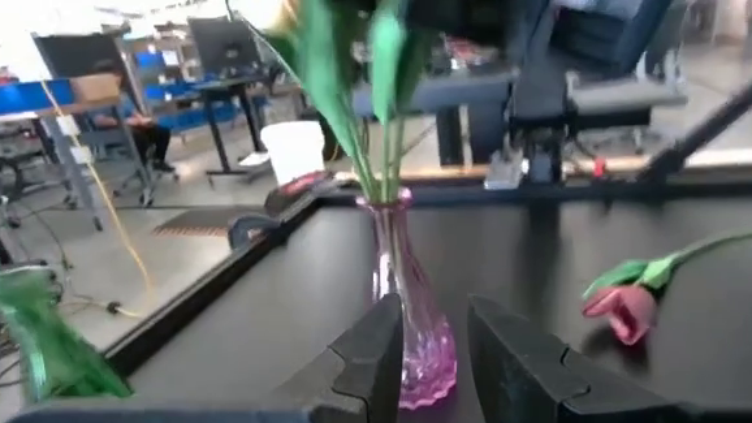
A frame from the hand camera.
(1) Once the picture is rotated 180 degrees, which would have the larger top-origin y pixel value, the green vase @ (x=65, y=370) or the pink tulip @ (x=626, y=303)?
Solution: The pink tulip
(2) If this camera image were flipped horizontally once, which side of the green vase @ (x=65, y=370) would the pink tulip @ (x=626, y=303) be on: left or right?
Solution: Left
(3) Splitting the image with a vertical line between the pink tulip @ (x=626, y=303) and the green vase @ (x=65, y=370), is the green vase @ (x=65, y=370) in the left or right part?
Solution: Left
